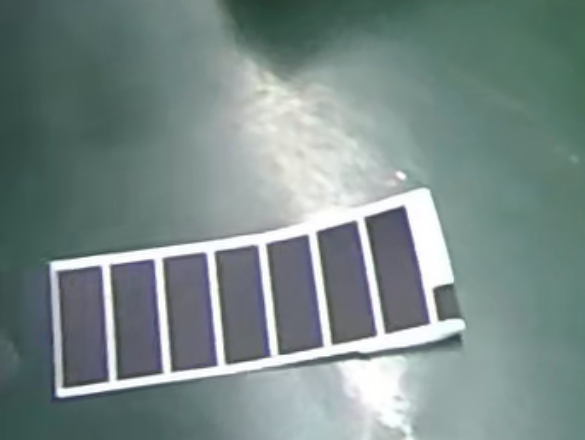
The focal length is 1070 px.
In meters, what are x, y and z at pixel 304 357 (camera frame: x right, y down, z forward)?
(0.005, 0.055, 0.426)

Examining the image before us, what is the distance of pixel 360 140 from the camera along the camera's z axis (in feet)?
1.512

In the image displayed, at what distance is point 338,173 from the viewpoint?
0.454 m

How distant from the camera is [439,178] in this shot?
44.8 cm

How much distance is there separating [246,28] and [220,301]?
0.430 feet

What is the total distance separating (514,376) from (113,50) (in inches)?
9.06

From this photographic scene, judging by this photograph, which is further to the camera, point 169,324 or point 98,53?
point 98,53

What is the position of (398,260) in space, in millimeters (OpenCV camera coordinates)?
(42, 16, 424)

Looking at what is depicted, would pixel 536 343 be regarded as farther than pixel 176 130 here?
No

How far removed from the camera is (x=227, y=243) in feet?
1.468

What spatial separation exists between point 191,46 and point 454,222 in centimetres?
14.7

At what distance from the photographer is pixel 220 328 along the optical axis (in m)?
0.436

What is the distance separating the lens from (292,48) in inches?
19.02

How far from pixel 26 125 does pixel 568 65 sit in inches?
9.46

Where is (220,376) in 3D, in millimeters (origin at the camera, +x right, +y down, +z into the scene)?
(-28, 62, 428)

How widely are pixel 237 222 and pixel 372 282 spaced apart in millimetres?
64

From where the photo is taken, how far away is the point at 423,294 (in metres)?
0.416

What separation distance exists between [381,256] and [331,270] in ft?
0.071

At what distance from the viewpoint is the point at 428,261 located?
1.375 feet

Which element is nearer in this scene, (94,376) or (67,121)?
(94,376)

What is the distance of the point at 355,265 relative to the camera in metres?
0.431
